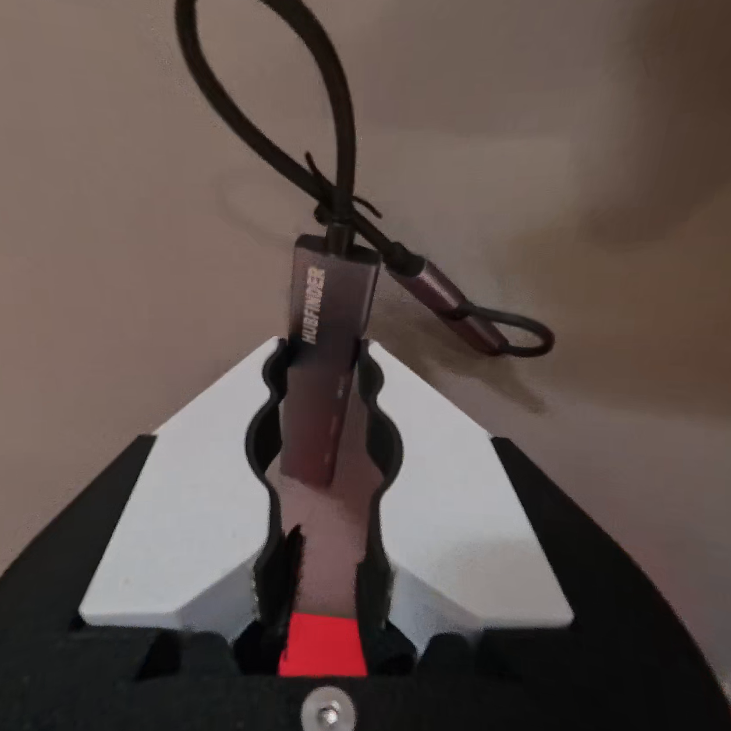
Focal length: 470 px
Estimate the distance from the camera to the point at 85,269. Close to 16.4 cm.
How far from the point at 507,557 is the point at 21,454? It's about 22.8 cm.
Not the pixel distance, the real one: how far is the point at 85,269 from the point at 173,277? ~3.3 cm
